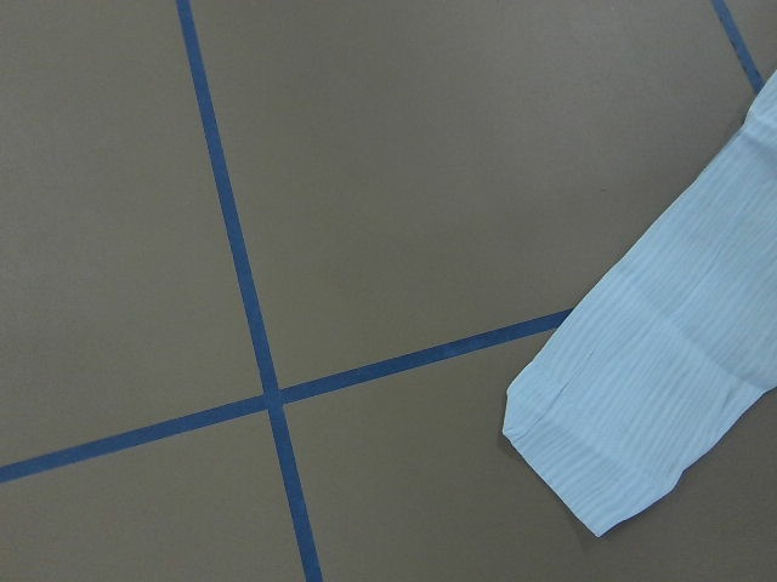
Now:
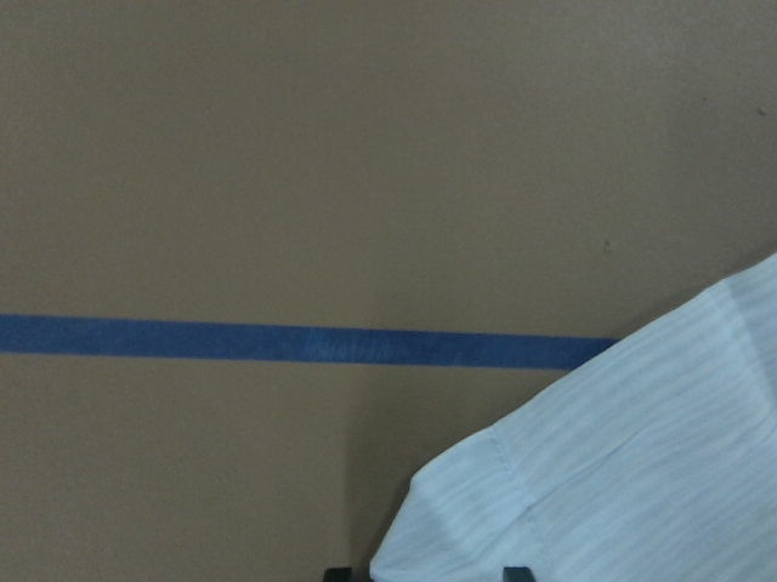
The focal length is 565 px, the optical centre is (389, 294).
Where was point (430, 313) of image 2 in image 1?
[489, 323]
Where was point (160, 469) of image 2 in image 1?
[405, 418]
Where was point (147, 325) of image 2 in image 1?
[381, 363]
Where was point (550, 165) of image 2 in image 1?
[517, 246]
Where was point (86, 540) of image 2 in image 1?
[386, 455]
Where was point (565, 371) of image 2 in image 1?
[555, 328]
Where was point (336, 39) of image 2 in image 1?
[413, 229]
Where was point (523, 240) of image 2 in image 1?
[517, 280]
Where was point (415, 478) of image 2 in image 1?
[508, 390]
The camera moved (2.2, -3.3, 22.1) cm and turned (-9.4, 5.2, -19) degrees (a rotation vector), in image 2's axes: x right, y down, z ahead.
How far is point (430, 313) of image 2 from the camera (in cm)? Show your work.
Match in image 1: (489, 323)
Lens distortion: small
Corrected for the turn = (489, 323) rotated by (9.4, -5.2, 19) degrees = (438, 254)
Parallax in y = 254 - 313 = -59 px
Pixels from centre = 254 - 294 = -40 px
Depth = (focal length * move down - pixels from centre * move ahead) / parallax = (565 * (-3.3) - (-40) * 22.1) / (-59) = (-1864.5 - (-884)) / (-59) = -980.5 / (-59) = 16.6 cm
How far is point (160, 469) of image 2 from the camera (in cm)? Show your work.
Match in image 1: (405, 418)
Lens distortion: small
Corrected for the turn = (405, 418) rotated by (9.4, -5.2, 19) degrees = (329, 315)
Parallax in x = 329 - 160 = 169 px
Pixels from centre = 329 - 389 = -60 px
Depth = (focal length * move right - pixels from centre * move ahead) / parallax = (565 * 2.2 - (-60) * 22.1) / 169 = (1243 - (-1326)) / 169 = 2569 / 169 = 15.2 cm
